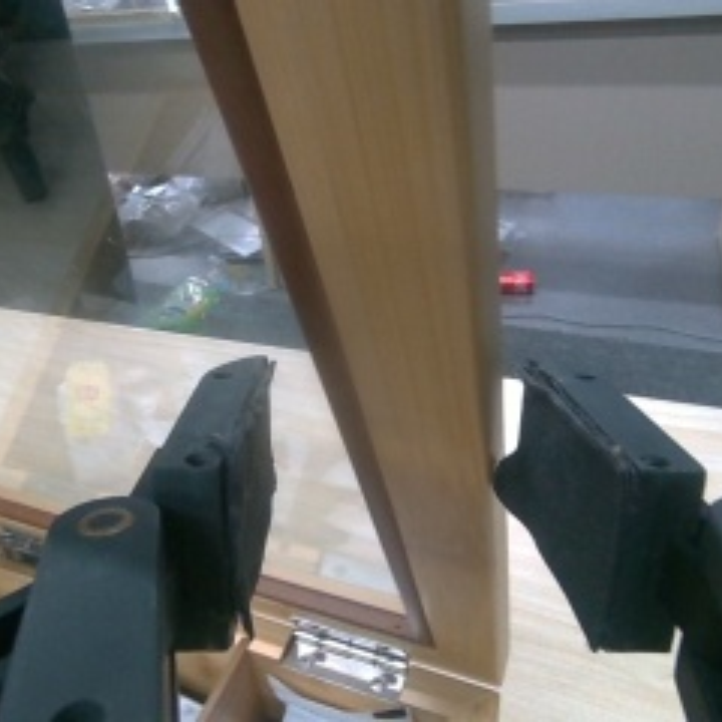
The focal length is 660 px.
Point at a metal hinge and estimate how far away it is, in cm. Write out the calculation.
Position in the image: (344, 657)
Edges: (290, 641), (404, 677)
Apparent size = sqrt((404 - 290)^2 + (677 - 641)^2) = 120 px
Actual size: about 3.8 cm
Distance from the camera = focal length * actual size / apparent size = 660 * 3.8 / 120 = 20.9 cm
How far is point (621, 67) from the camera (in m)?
1.275
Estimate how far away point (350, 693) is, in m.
0.196
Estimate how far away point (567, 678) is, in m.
0.267
